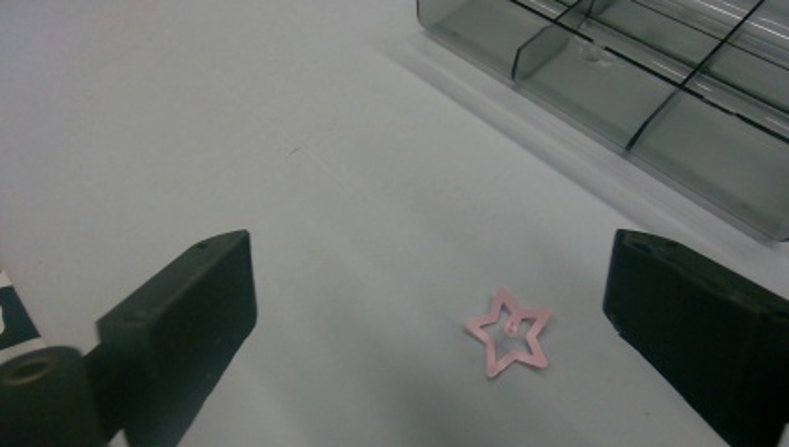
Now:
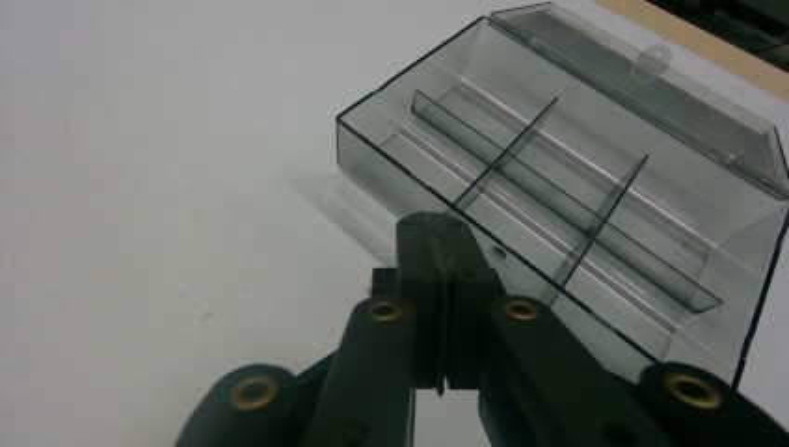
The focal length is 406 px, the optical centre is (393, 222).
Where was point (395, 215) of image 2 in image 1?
[475, 66]
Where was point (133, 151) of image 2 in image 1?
[231, 27]
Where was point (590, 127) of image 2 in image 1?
out of view
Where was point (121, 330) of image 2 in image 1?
[225, 159]
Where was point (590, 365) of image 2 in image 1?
on the gripper
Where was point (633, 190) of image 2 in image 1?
[764, 28]
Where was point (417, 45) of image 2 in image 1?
out of view
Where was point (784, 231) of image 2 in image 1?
out of view
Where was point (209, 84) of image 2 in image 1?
out of view
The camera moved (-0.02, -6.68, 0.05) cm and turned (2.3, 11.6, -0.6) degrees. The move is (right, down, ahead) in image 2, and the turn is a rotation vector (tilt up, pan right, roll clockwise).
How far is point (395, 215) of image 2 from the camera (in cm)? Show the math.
In image 1: (475, 66)
Lens distortion: small
Without the rotation = (475, 66) rotated by (-2.3, -11.6, 0.6) degrees = (393, 88)
Disparity in y = 88 - 215 = -127 px
Pixels from centre = 88 - 222 = -134 px
Depth = (focal length * move down - pixels from centre * move ahead) / disparity = (406 * (-6.68) - (-134) * 0.05) / (-127) = (-2712.08 - (-6.7)) / (-127) = -2705.38 / (-127) = 21.3 cm
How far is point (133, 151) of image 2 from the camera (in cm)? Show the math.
In image 1: (231, 27)
Lens distortion: small
Without the rotation = (231, 27) rotated by (-2.3, -11.6, 0.6) degrees = (133, 24)
Disparity in y = 24 - 151 = -127 px
Pixels from centre = 24 - 222 = -198 px
Depth = (focal length * move down - pixels from centre * move ahead) / disparity = (406 * (-6.68) - (-198) * 0.05) / (-127) = (-2712.08 - (-9.9)) / (-127) = -2702.18 / (-127) = 21.3 cm
